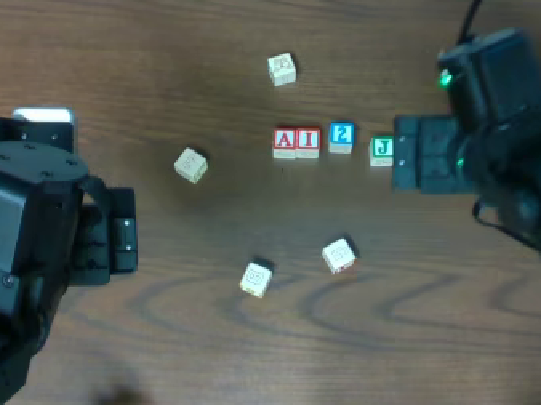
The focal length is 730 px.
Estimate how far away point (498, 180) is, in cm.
48.3
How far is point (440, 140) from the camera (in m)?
0.618
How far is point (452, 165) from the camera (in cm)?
60.9
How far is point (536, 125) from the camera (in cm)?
49.6
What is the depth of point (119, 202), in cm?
54.8
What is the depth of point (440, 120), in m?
0.615
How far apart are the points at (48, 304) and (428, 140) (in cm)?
33.5
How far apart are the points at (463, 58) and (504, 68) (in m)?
0.031
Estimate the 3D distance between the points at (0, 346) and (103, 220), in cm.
15.6
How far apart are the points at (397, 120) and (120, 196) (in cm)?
24.4
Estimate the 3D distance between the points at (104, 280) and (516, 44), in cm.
33.6
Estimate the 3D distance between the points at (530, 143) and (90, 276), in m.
0.327
